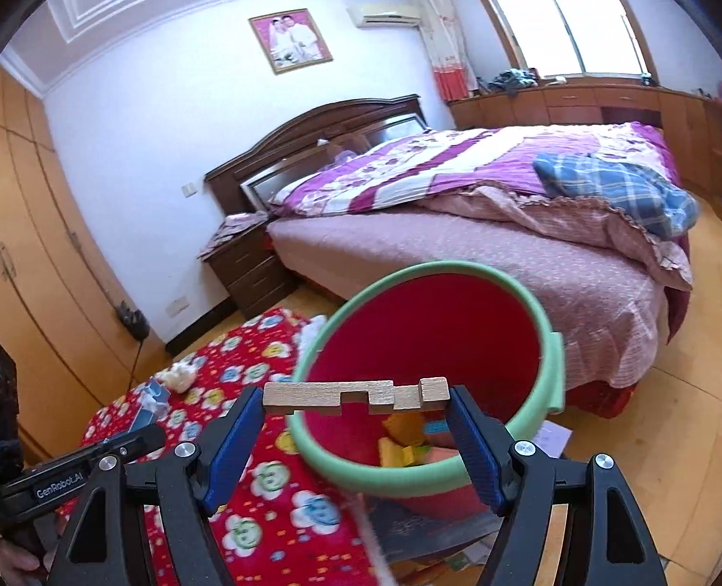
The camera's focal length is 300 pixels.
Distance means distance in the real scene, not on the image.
- point (350, 374)–point (579, 228) distance: 47.3 cm.
- camera-to-point (605, 338) distance: 35.1 cm.
- point (232, 87) depth value: 165.6 cm.
- point (350, 374) depth value: 34.3 cm.
